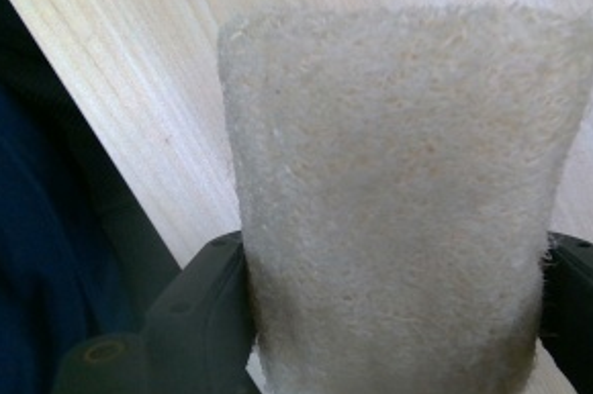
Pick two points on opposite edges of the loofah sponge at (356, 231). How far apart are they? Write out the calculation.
True size ≈ 5.1 cm
Endpoints: (243, 234), (547, 228)
Apparent size = sqrt((547 - 243)^2 + (234 - 228)^2) = 304 px
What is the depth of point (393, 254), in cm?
6.7
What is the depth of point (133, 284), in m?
0.23
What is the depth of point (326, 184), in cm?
6.4
